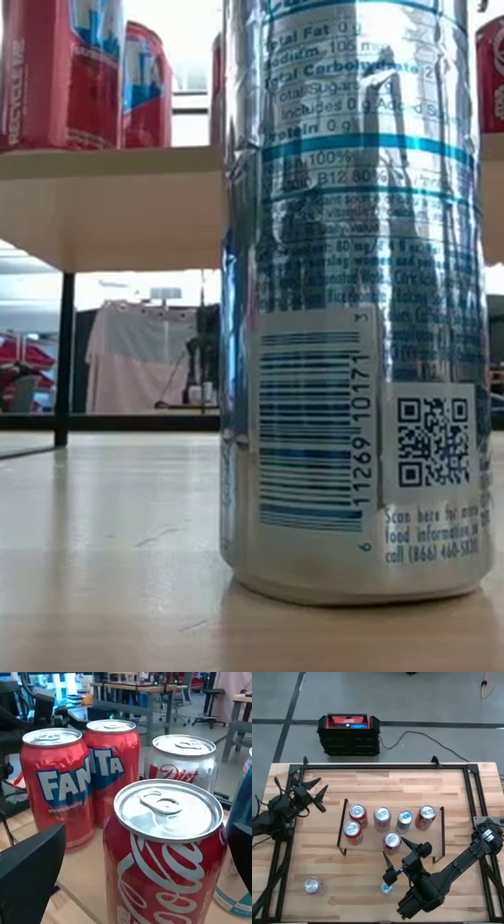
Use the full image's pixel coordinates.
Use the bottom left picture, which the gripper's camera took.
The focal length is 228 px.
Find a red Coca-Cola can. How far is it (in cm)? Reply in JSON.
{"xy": [163, 855], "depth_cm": 9.7}
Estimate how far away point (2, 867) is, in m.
0.06
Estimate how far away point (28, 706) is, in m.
0.42
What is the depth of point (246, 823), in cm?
15.6
